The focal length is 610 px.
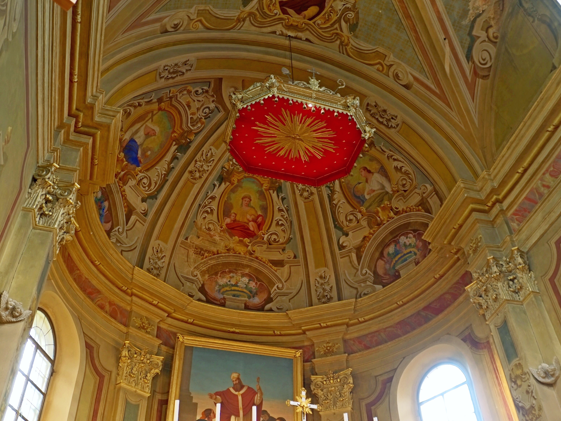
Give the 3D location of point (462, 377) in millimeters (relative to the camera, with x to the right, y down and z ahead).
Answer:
(2718, 2492, 9169)

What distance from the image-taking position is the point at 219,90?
1132cm

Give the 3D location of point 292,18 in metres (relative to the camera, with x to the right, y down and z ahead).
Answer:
(0.21, -3.28, 10.41)

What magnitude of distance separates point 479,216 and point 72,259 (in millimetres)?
5905

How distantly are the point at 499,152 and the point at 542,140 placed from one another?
1.29 m

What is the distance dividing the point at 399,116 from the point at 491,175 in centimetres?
232

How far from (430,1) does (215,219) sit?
18.6 feet

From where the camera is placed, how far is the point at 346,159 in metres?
9.76

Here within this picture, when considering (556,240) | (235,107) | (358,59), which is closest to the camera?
(556,240)

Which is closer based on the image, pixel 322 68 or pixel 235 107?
pixel 235 107

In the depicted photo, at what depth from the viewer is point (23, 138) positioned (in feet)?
19.7

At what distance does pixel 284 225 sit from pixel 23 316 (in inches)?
282

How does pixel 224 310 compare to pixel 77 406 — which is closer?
pixel 77 406

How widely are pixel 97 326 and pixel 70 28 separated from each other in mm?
4529

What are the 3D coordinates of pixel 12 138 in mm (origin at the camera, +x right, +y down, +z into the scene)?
(-2439, -661, 5632)

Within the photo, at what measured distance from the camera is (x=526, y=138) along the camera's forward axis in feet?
26.2

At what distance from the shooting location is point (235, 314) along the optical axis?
11.2 metres

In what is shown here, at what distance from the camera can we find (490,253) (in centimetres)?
822

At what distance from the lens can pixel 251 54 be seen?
34.8ft

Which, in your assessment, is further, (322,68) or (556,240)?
(322,68)

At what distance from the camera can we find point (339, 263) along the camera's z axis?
11.9m

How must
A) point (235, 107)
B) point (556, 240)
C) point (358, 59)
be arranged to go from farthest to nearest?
1. point (358, 59)
2. point (235, 107)
3. point (556, 240)

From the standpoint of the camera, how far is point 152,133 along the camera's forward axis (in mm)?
10938
